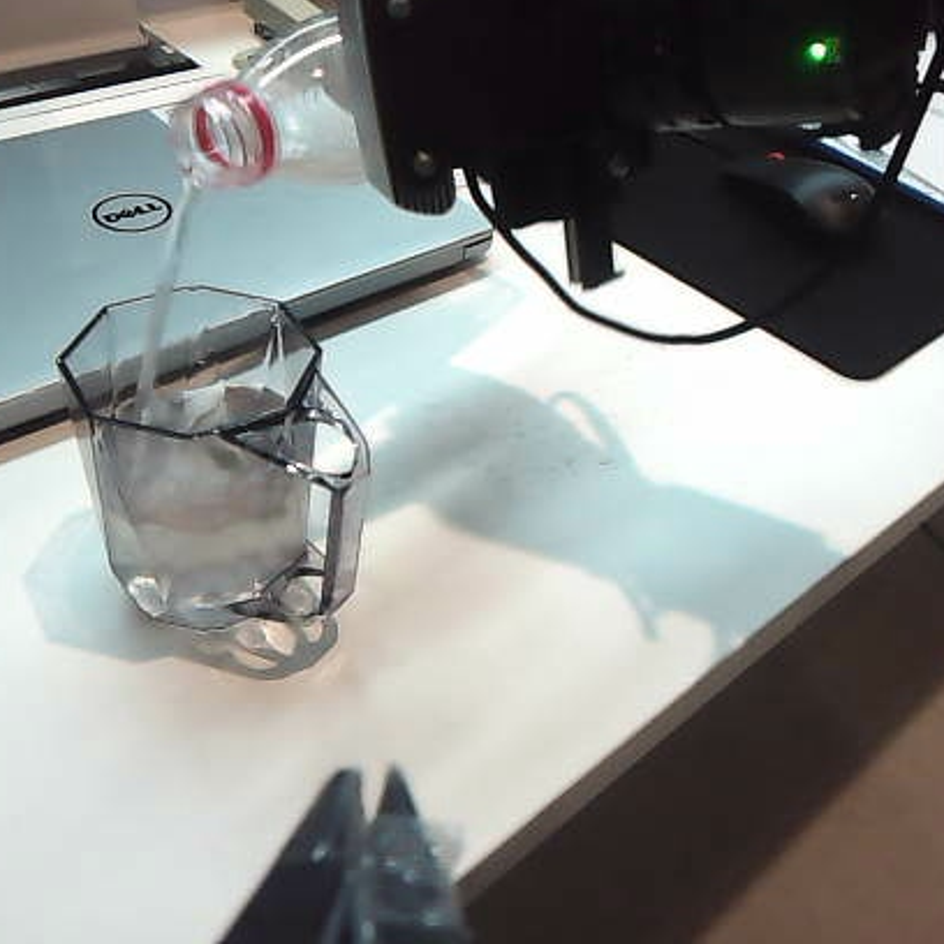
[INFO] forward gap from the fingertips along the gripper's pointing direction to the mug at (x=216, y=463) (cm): 20.2
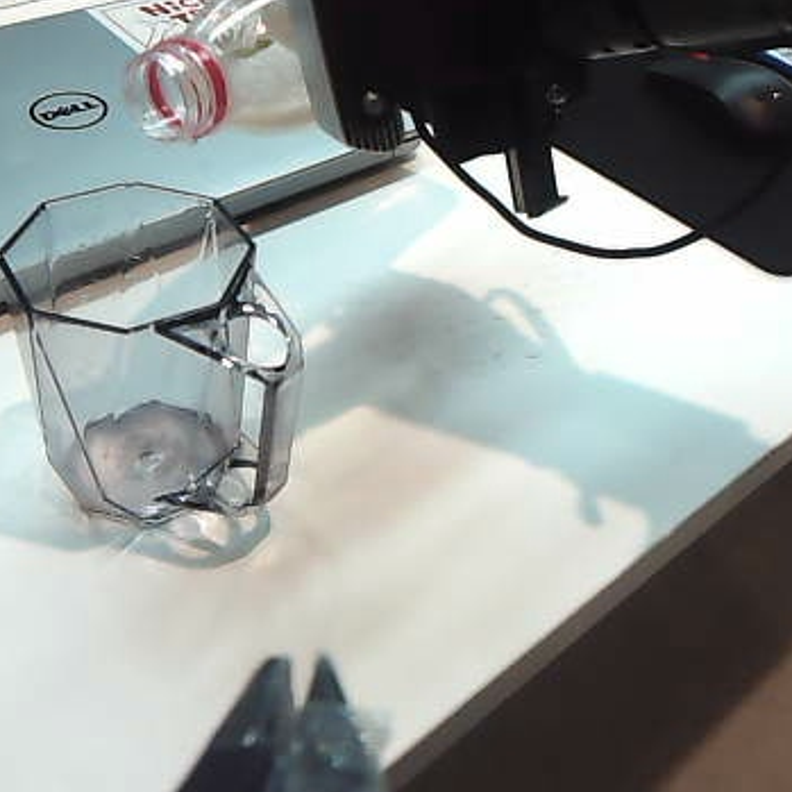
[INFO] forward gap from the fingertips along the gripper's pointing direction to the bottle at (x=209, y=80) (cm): 26.5
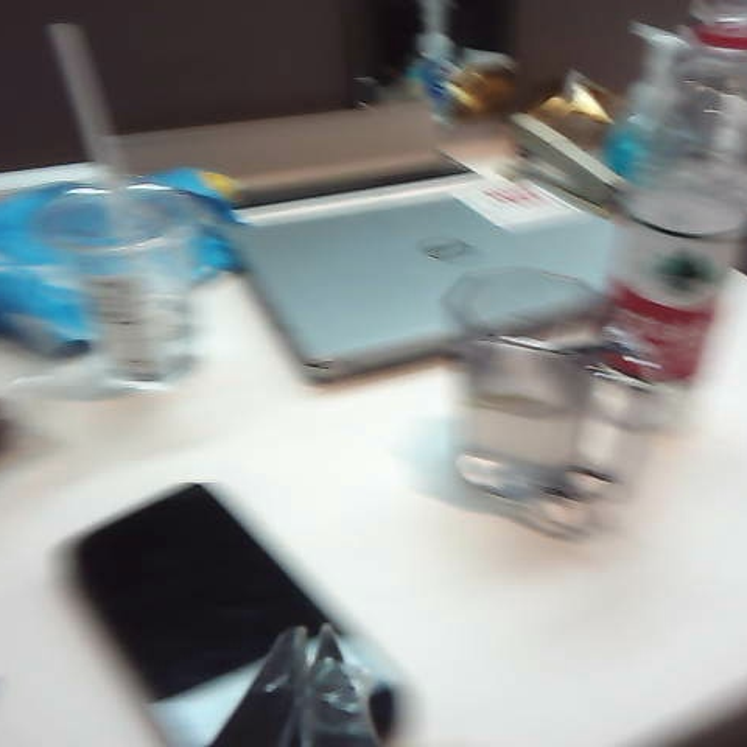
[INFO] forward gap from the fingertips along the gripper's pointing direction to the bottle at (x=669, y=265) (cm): 28.5
